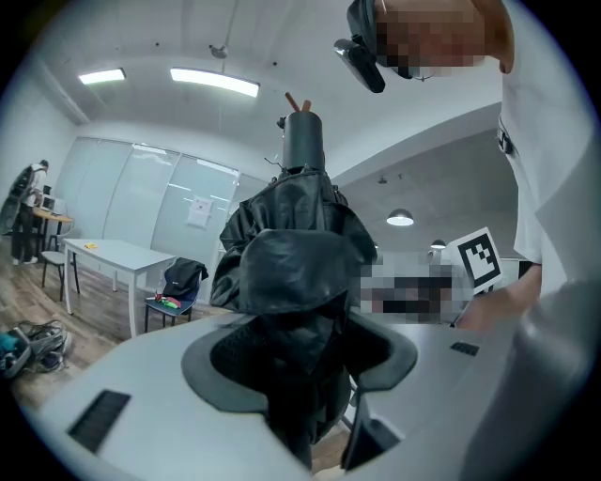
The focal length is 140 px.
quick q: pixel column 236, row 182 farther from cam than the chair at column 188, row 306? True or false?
True

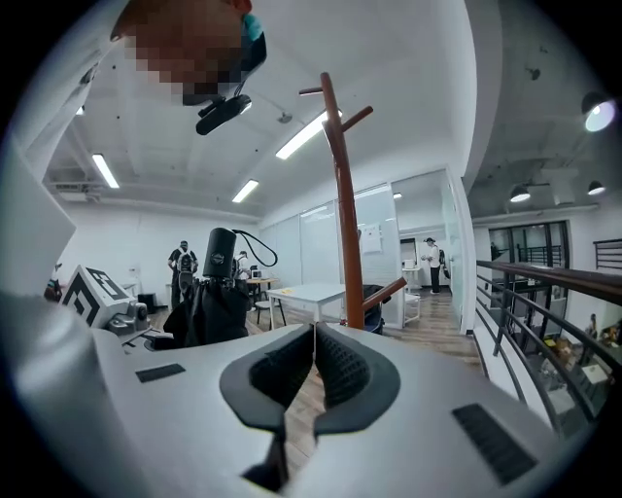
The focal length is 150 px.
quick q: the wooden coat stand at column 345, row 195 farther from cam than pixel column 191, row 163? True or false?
False

